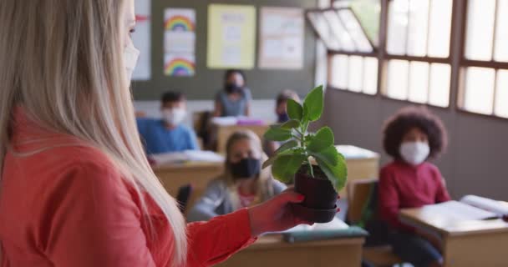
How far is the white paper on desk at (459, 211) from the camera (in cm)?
319.7
